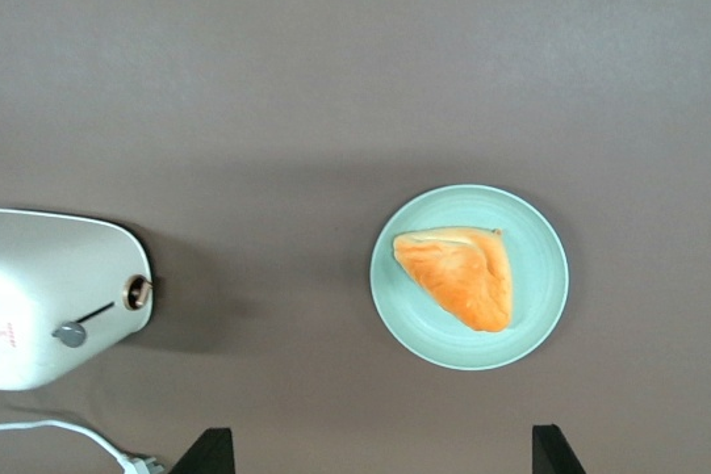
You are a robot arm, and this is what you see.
How far left/right must the TCP travel to sit in line with the toaster at (46, 273), in inches? Just the number. Positive means left.
Answer:
+12.9
How far does the hand have to reach forward to get level with the toaster at (46, 273), in inches? Just the number.
Answer:
11.7
